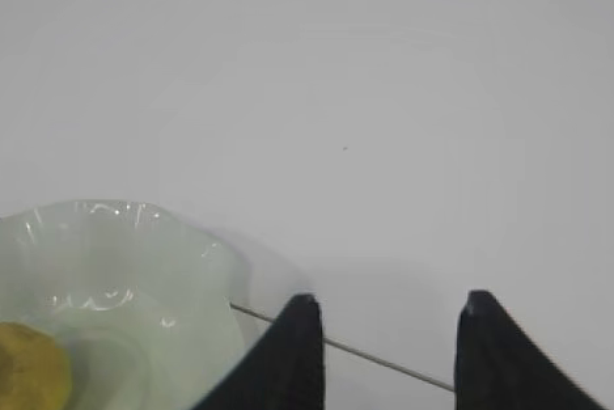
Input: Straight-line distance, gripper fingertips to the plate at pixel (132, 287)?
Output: 0.345 meters
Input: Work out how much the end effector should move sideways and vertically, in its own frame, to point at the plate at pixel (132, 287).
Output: 0.160 meters to the left / 0.166 meters down
